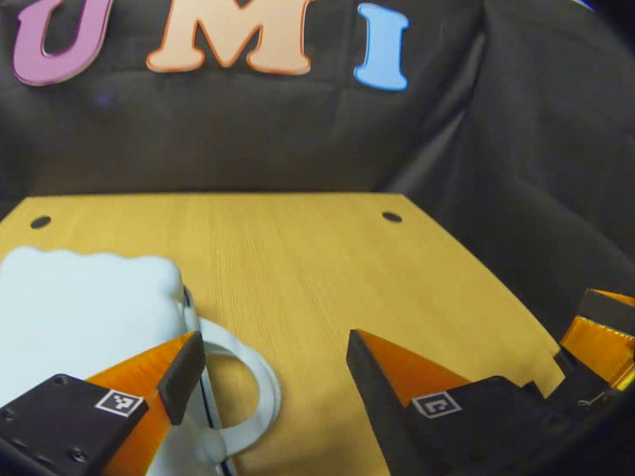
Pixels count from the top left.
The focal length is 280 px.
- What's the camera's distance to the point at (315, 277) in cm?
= 43.8
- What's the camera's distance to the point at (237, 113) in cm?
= 50.1
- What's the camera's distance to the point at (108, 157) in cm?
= 44.8
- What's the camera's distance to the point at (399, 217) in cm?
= 67.4
